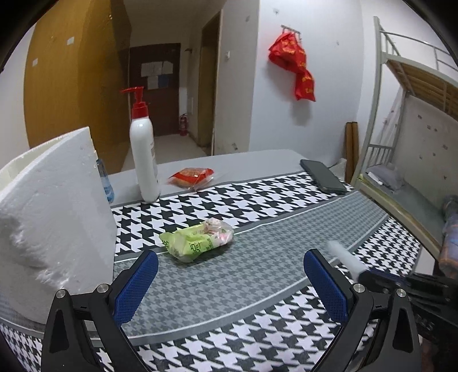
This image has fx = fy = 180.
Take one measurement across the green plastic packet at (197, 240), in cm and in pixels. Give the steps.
True span ≈ 8.5 cm
Edges: (167, 250), (233, 230)
Span in the image = sqrt((233 - 167)^2 + (250 - 230)^2) = 69 px
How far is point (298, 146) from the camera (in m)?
1.56
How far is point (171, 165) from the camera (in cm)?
42.3
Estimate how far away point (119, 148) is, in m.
2.02
